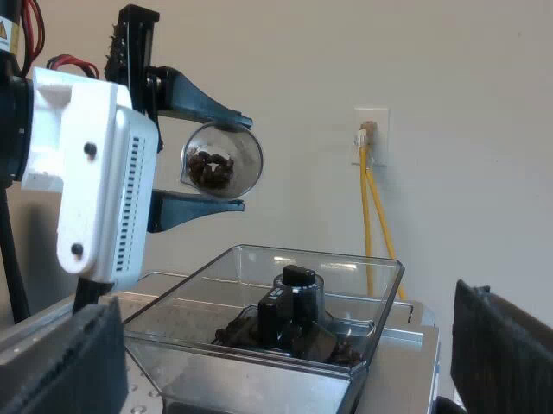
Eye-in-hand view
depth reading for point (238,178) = 15 in
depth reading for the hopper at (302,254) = 16 in
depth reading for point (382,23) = 41 in
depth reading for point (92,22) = 48 in
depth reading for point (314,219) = 46 in
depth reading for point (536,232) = 41 in
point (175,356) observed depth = 11 in
